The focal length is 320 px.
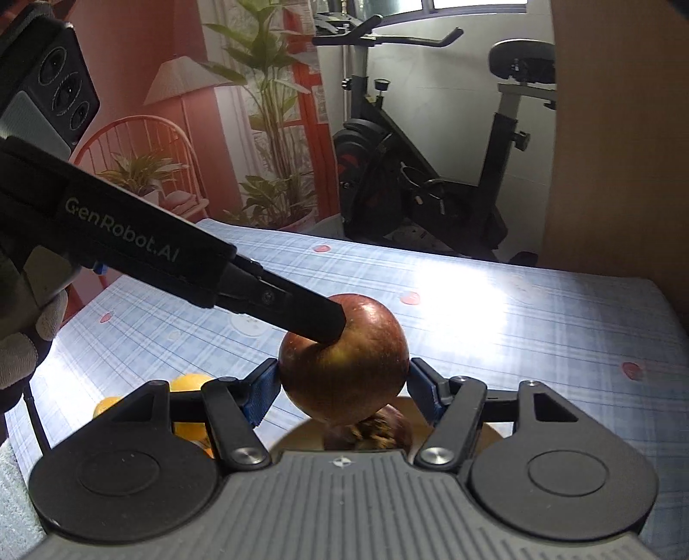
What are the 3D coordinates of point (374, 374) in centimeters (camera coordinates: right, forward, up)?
(1.3, 11.5, -3.3)

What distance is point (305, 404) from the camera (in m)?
0.119

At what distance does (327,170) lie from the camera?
1112 millimetres

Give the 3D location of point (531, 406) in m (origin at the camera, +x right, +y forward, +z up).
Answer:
(0.050, 0.069, -0.032)

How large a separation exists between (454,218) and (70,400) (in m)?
0.997

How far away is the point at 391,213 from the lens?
1089mm

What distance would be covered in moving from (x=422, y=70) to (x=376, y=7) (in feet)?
1.596

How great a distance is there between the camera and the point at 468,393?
0.275 ft

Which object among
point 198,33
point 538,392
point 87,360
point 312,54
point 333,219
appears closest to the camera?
point 538,392

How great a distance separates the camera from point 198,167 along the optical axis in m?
0.845

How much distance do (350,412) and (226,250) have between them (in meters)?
0.074

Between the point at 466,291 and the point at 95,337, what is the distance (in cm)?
49.6

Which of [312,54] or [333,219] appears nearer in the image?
[312,54]

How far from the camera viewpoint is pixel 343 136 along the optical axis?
112.8cm

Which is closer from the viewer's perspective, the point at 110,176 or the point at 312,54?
the point at 110,176

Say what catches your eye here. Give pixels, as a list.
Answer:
- exercise bike (431, 172)

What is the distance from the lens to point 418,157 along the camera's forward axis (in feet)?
3.063

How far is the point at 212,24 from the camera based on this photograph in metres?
0.649
